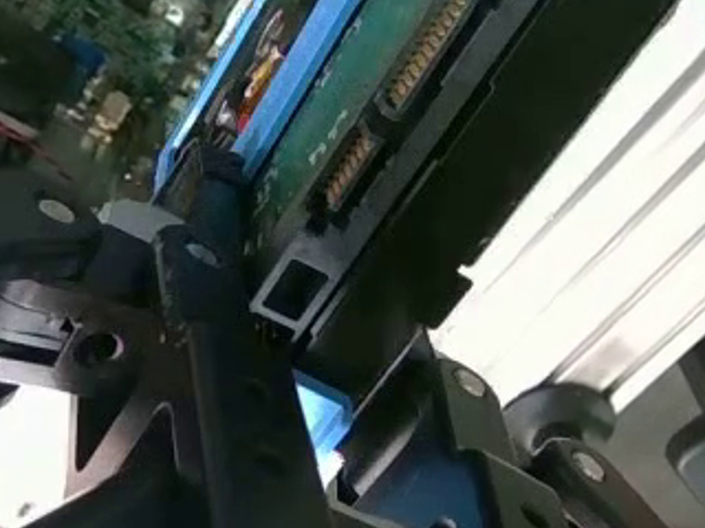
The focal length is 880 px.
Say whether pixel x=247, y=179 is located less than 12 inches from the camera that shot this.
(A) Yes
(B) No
(A) Yes
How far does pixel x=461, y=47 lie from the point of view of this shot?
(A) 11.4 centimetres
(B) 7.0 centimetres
(A) 11.4 centimetres
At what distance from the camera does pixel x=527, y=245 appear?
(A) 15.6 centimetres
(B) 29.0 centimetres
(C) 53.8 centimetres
(C) 53.8 centimetres
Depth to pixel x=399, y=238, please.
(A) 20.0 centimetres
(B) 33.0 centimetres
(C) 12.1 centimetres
(C) 12.1 centimetres
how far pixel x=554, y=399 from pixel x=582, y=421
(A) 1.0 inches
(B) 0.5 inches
(A) 1.0 inches
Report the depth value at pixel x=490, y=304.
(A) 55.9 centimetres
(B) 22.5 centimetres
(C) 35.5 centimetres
(A) 55.9 centimetres
